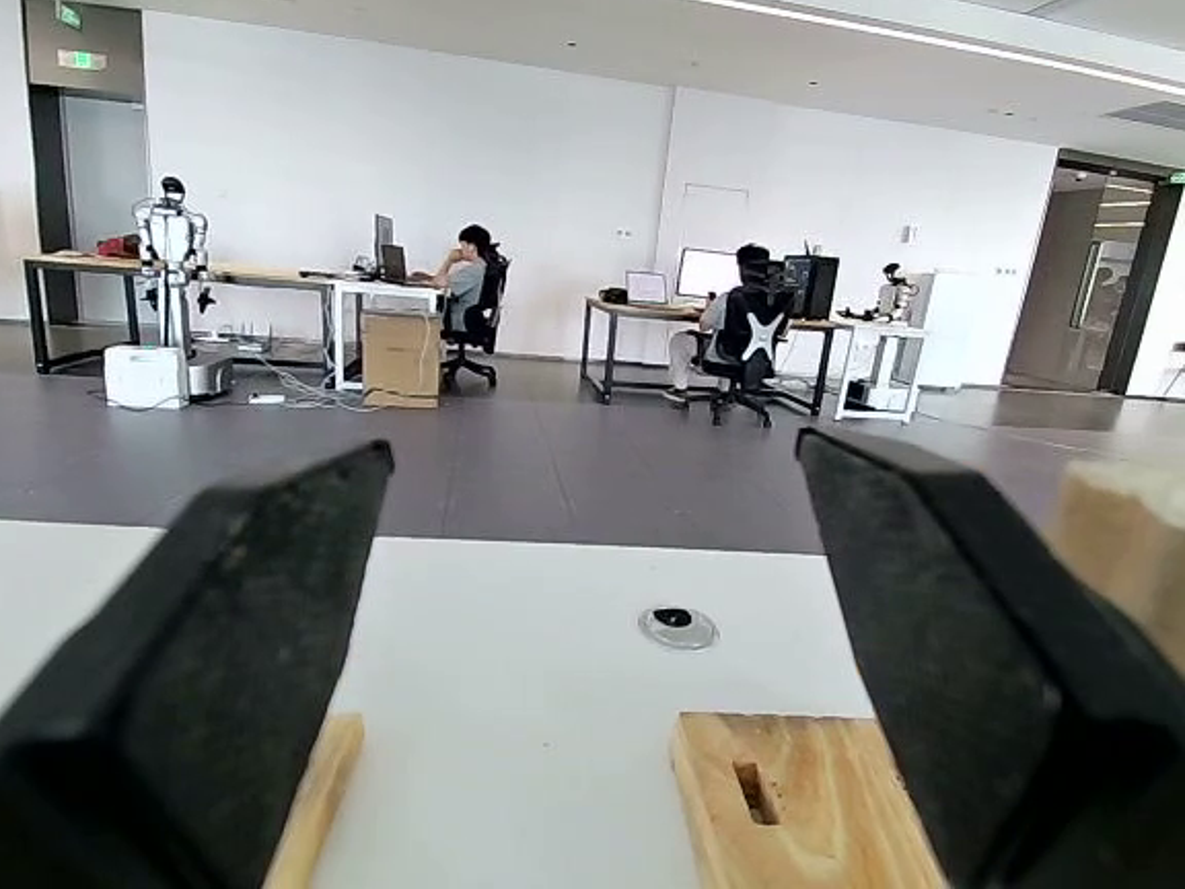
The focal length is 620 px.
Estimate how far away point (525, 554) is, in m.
0.548
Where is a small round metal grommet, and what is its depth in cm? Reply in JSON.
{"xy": [684, 630], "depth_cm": 46.0}
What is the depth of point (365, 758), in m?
0.315
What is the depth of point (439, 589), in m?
0.478
